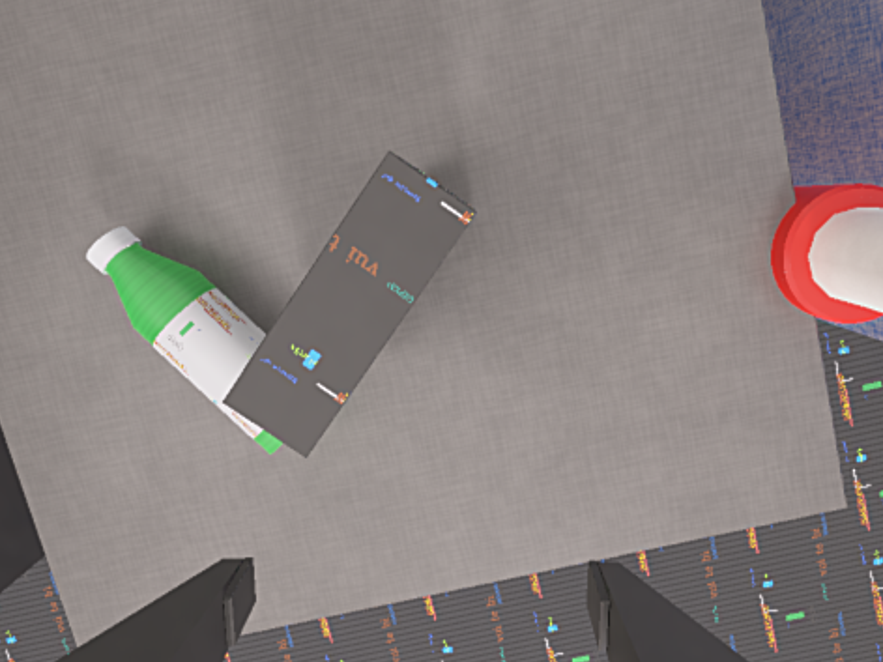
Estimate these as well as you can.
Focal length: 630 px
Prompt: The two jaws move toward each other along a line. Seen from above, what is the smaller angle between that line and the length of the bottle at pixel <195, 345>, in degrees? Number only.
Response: 45

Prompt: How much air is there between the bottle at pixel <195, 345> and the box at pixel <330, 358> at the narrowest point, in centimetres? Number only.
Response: 2.5

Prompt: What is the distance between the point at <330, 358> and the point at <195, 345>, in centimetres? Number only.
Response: 16.6

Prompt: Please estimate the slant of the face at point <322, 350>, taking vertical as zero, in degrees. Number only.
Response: 90

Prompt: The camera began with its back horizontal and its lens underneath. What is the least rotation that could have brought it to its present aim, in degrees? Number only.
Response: 12

